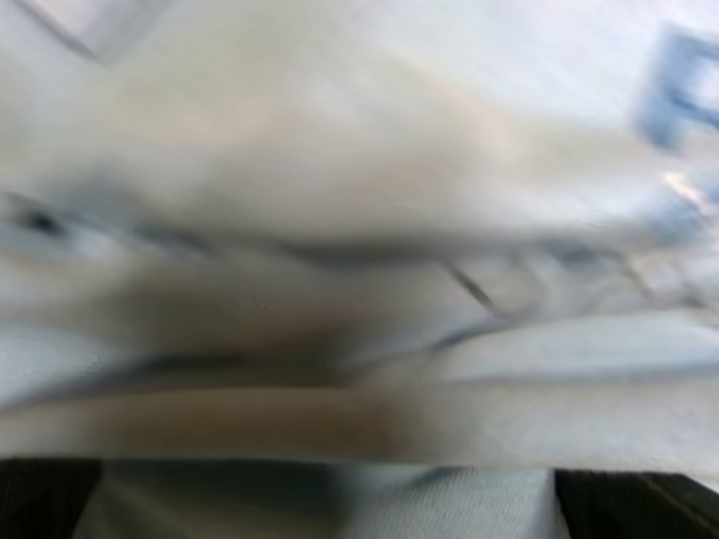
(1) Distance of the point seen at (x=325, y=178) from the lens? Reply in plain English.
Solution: As far as I can tell, the point seen at (x=325, y=178) is 10.5 cm from the camera.
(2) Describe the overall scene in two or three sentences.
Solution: The view is a very close, blurry look at pale, rumpled material that seems to be fabric, with soft folds running across it. Its colours are mostly off-white, beige and grey-blue. Dark shapes show in the bottom corners and a blurry blue mark is at the upper right.
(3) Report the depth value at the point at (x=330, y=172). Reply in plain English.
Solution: The scene depth at the point at (x=330, y=172) is 10.5 cm.
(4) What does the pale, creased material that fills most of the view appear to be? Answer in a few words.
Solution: Folded cloth or fabric
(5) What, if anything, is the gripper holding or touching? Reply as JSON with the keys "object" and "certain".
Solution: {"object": "possibly pale, folded fabric-like material", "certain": false}
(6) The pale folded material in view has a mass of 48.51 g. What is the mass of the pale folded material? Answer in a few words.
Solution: 48.51 g
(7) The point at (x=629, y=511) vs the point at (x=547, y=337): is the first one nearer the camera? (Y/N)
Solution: Y
